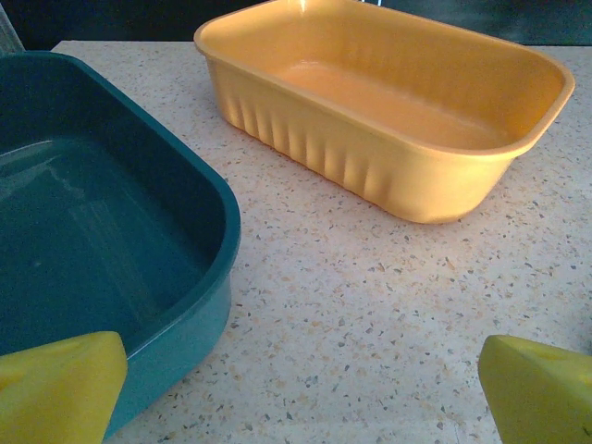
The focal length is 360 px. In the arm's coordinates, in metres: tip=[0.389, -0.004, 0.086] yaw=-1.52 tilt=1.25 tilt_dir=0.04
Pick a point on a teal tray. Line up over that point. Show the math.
Teal tray: at (185, 305)
Spot straight below the gripper: (295, 433)
Gap right in the picture: about -0.036 m
Gap up in the picture: about 0.019 m
Picture right, in the arm's axes = (cos(yaw), sin(yaw)) = (cos(-1.52), sin(-1.52)) = (0.051, -0.999)
Picture up, in the arm's axes = (-sin(yaw), cos(yaw)) = (0.999, 0.051)
Move = gap right * picture right + gap up * picture up = -0.036 * (0.051, -0.999) + 0.019 * (0.999, 0.051) = (0.017, 0.037) m
Goal = tip + move = (0.389, -0.004) + (0.017, 0.037) = (0.406, 0.033) m
Distance to move = sqrt(0.017^2 + 0.037^2) = 0.041 m
Lined up before the move (within 0.02 m)? 0.041 >= 0.02, so no
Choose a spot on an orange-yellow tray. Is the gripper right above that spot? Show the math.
Orange-yellow tray: at (370, 166)
Spot straight below the gripper: (295, 433)
Gap right in the picture: about 0.040 m
Gap up in the picture: about 0.126 m
Picture right, in the arm's axes = (cos(yaw), sin(yaw)) = (cos(-1.52), sin(-1.52)) = (0.051, -0.999)
Picture up, in the arm's axes = (-sin(yaw), cos(yaw)) = (0.999, 0.051)
Move = gap right * picture right + gap up * picture up = 0.040 * (0.051, -0.999) + 0.126 * (0.999, 0.051) = (0.128, -0.034) m
Goal = tip + move = (0.389, -0.004) + (0.128, -0.034) = (0.517, -0.038) m
Distance to move = sqrt(0.128^2 + (-0.034)^2) = 0.132 m
Lined up (within 0.02 m)? 0.132 >= 0.02, so no
